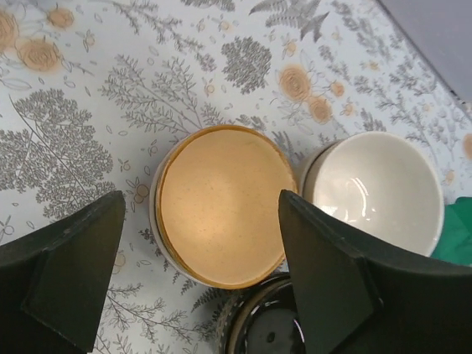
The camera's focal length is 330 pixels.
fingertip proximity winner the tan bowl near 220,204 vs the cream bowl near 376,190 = The tan bowl.
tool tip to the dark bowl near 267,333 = 16.7 centimetres.
